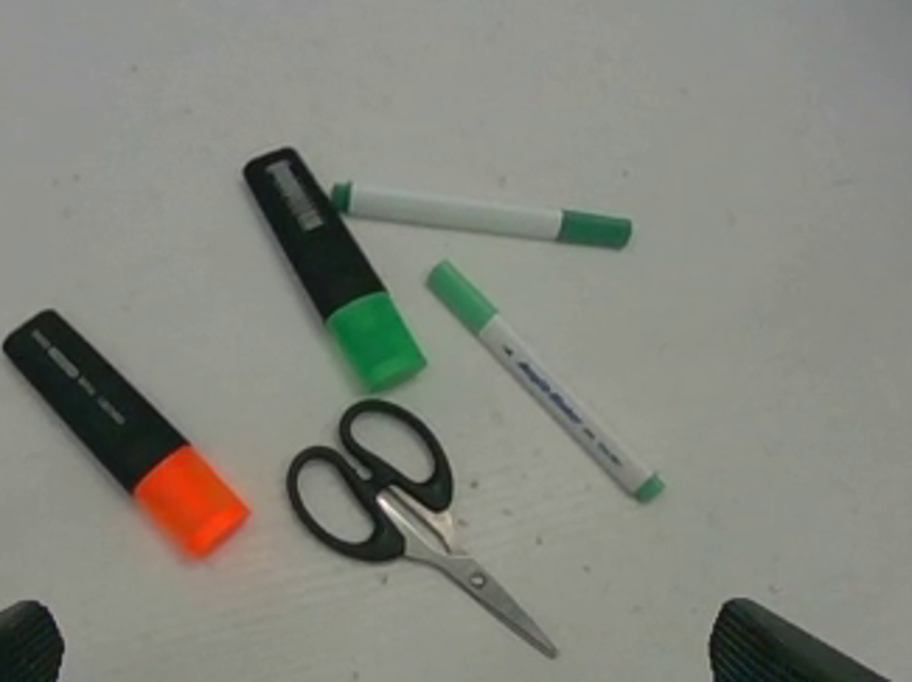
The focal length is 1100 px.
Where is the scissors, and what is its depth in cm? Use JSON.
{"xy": [405, 509], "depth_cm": 39.8}
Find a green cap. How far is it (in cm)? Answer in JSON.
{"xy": [380, 349], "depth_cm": 40.1}
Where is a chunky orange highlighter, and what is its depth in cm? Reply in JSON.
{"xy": [130, 439], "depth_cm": 37.4}
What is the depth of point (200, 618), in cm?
37.5
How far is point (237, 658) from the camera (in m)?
0.374
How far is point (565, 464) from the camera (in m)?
0.418
